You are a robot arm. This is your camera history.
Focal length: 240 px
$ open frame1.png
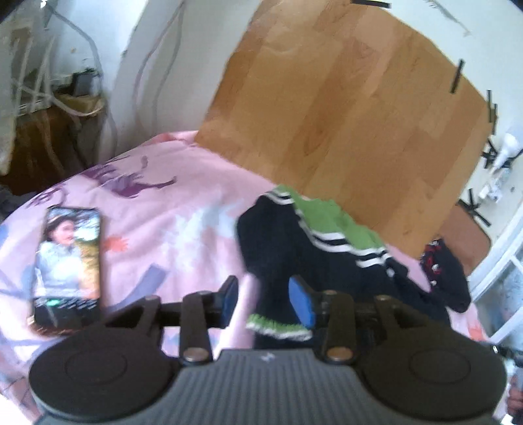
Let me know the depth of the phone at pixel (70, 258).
Estimated at 17.4cm.

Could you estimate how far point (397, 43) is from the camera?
Its depth is about 40.1cm.

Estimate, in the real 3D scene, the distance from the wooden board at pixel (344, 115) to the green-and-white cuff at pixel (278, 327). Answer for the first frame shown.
~49.2cm

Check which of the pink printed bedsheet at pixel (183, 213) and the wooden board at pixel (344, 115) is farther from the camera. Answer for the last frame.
That's the wooden board.

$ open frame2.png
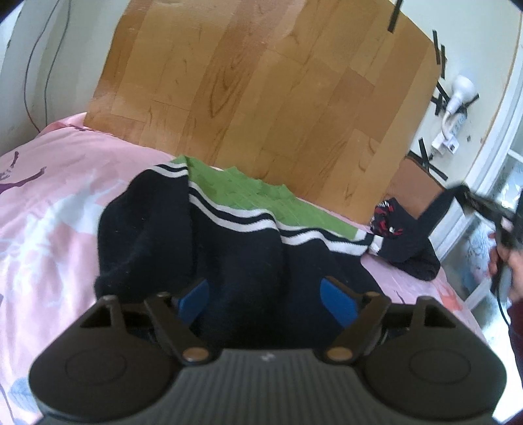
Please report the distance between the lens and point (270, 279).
I'd estimate 24.2cm.

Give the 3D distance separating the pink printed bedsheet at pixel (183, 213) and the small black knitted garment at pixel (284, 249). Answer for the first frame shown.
I get 14.7cm.

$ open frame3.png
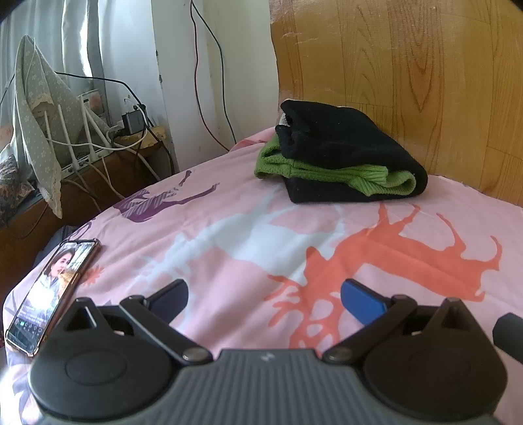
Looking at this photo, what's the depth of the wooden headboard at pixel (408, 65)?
The wooden headboard at pixel (408, 65) sits about 26.5cm away.

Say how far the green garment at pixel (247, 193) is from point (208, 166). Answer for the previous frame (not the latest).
Best guess: 13.1cm.

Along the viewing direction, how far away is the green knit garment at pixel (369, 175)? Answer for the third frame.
Roughly 24.1cm from the viewpoint.

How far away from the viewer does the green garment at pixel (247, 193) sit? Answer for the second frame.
That's 43.6cm.

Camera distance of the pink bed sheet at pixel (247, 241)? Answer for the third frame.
The pink bed sheet at pixel (247, 241) sits about 21.4cm away.

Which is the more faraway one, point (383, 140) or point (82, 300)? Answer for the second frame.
The more distant is point (383, 140).

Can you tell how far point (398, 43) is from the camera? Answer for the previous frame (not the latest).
About 38.2cm.

